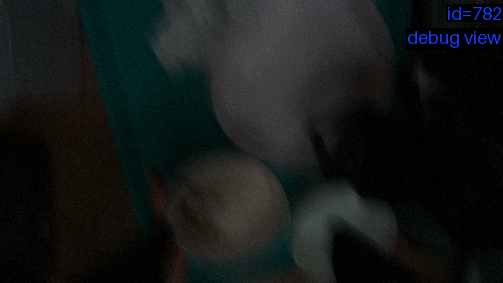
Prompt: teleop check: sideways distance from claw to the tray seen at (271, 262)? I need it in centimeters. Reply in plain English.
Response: Close to 2.4cm to the right.

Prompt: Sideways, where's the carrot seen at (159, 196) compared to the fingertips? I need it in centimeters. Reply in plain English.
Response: From here, 9.6cm to the left.

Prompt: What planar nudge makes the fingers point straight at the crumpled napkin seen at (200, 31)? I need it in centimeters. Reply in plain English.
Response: I'd say 4.4cm to the left and 6.1cm up.

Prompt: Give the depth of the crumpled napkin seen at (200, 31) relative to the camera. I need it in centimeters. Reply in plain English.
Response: It's roughly 21.2cm from the lens.

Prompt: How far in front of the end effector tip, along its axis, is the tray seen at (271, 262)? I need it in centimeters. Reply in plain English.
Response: The tray seen at (271, 262): 15.1cm.

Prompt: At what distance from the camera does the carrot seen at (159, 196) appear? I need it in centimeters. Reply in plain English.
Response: Roughly 26.6cm.

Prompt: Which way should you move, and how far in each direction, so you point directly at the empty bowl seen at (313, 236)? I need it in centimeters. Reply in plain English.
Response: Translate 7.4cm to the right and 16.6cm down.

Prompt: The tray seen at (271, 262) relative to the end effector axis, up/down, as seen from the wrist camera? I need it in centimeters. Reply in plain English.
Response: Just 20.5cm down.

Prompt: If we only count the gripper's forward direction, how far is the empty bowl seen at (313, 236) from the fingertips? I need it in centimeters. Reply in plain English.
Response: About 15.6cm, forward only.

